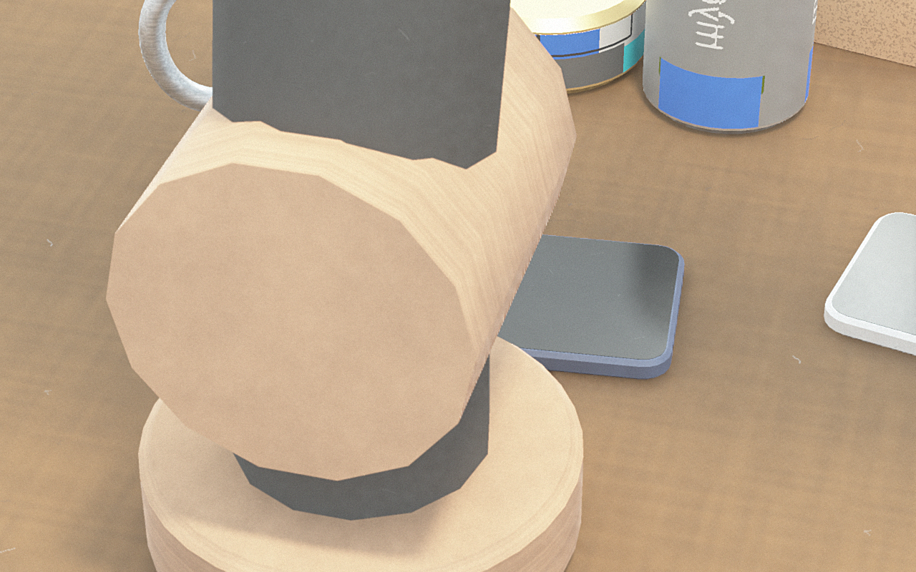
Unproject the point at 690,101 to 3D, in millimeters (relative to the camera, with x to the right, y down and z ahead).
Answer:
(90, -71, 891)

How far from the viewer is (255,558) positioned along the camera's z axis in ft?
2.149

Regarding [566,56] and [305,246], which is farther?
[566,56]

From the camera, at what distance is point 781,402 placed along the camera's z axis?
76.6 centimetres

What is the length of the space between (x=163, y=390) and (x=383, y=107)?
0.357 ft

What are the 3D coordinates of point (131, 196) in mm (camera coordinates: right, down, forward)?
(-123, -34, 866)

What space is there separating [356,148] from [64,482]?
201mm

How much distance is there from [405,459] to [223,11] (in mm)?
130

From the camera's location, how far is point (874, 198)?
86.3 cm

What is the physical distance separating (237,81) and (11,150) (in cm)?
31.7

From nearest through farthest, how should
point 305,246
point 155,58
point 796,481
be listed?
point 305,246, point 796,481, point 155,58

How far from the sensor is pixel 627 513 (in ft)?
2.369

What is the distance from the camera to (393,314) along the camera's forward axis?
0.596 metres

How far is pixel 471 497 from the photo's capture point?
2.217 feet

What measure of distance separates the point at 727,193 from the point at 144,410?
9.50 inches

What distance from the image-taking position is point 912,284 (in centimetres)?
80.5

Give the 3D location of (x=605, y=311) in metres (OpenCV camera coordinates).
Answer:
(0.051, 0.009, 0.793)

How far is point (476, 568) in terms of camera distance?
2.152 ft

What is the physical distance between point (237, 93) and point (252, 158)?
0.080 feet

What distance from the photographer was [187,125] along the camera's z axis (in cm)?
90.6

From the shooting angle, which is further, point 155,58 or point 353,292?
point 155,58

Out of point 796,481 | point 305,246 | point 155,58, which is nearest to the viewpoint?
point 305,246

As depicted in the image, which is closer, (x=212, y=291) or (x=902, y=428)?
(x=212, y=291)
